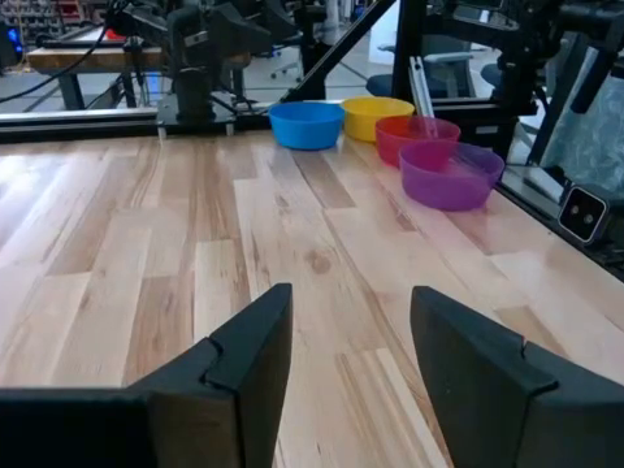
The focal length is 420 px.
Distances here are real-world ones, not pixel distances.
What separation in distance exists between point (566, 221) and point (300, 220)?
0.884 feet

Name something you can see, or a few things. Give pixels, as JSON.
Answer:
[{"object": "blue bowl", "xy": [306, 124]}, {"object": "purple bowl", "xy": [450, 176]}]

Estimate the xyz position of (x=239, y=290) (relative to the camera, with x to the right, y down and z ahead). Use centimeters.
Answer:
(-6.0, 4.7, 35.1)

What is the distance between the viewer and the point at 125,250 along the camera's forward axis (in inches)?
15.79

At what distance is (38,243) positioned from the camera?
1.342 ft

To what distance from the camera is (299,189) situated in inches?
20.71

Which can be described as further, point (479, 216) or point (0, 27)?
point (0, 27)

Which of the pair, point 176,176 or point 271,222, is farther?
point 176,176

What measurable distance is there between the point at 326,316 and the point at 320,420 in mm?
90

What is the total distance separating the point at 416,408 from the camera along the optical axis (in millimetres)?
253

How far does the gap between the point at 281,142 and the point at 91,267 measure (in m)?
0.365

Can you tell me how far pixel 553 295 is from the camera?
1.133ft

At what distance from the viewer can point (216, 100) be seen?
0.713 metres

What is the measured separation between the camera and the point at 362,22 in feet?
2.202

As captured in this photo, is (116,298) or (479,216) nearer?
(116,298)

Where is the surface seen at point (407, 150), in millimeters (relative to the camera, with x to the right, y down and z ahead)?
(119, -105, 526)

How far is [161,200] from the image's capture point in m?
0.494
